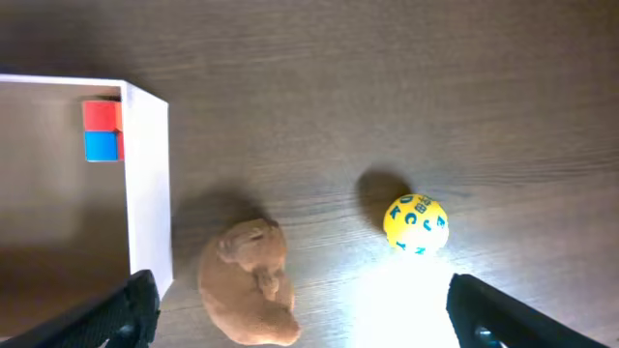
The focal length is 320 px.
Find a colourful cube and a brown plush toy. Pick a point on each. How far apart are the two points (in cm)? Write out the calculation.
Colourful cube: pixel (102, 141), depth ~ 25.9 cm
Brown plush toy: pixel (246, 286), depth ~ 26.9 cm
Gap across the image ~ 17.1 cm
Depth gap = 26.9 - 25.9 = 1.0 cm
Total distance = sqrt(gap across the image**2 + depth gap**2) = sqrt(17.1**2 + 1.0**2) = 17.1 cm
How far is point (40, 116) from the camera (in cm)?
29.5
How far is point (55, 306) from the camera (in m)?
0.311
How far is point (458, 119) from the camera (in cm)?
36.6
